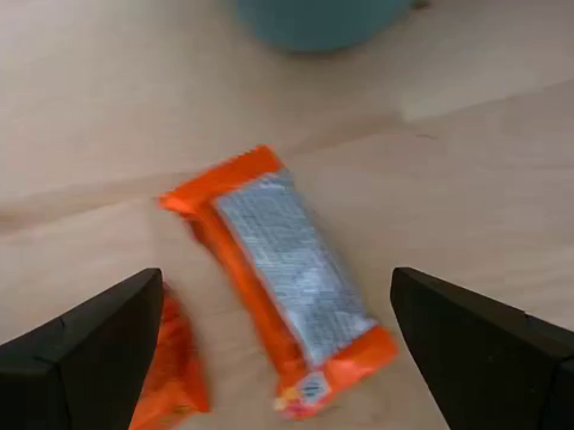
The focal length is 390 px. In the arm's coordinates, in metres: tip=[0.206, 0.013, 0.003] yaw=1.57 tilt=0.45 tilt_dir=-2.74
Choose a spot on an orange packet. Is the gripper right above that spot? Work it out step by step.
Orange packet: at (312, 382)
Where the gripper would land: (276, 285)
Error right in the image ≈ 0.009 m
Error up in the image ≈ -0.028 m
Image right, in the arm's axes = (cos(yaw), sin(yaw)) = (cos(1.57), sin(1.57)) = (0.001, 1.000)
Image up, in the arm's axes = (-sin(yaw), cos(yaw)) = (-1.000, 0.001)
Move = error right * image right + error up * image up = 0.009 * (0.001, 1.000) + (-0.028) * (-1.000, 0.001) = (0.028, 0.009) m
Goal = tip + move = (0.206, 0.013) + (0.028, 0.009) = (0.234, 0.022) m
Length of the move = sqrt(0.028^2 + 0.009^2) = 0.029 m
Lined up (within 0.02 m)? 0.029 >= 0.02, so no
